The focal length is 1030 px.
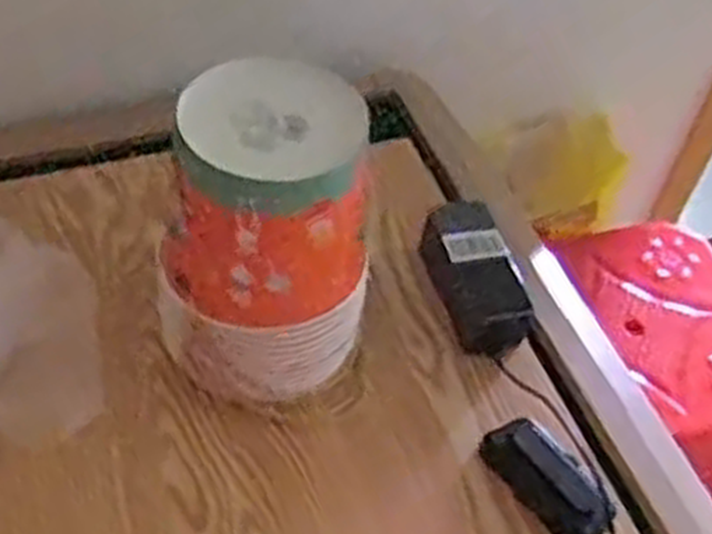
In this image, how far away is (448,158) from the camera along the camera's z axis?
1.03m

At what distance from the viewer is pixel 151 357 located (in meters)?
0.82

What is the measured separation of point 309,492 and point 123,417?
0.15m

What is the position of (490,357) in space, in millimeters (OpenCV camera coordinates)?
(108, 75, 863)

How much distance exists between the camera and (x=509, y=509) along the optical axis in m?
0.78

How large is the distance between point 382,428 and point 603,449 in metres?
0.17

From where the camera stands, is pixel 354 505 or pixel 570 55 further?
pixel 570 55

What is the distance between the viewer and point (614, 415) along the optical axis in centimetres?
84.9

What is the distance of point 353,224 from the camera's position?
73.4cm

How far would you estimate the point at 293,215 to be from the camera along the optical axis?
0.69 meters

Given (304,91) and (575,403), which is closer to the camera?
(304,91)

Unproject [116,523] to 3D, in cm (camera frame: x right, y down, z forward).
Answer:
(-17.4, 18.8, 72.8)

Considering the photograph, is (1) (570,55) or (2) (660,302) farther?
(1) (570,55)

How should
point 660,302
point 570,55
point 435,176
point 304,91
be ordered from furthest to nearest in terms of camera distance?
1. point 570,55
2. point 660,302
3. point 435,176
4. point 304,91

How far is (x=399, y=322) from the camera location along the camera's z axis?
2.932 ft

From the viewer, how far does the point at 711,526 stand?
804 mm

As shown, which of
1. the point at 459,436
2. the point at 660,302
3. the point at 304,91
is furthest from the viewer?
the point at 660,302

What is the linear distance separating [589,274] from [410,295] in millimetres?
344

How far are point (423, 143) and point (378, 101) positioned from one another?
0.06m

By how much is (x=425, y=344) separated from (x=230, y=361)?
7.31 inches

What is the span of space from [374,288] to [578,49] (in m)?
0.61

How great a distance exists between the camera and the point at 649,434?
2.797 ft

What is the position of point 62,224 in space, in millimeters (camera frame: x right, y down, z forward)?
(-267, -40, 923)
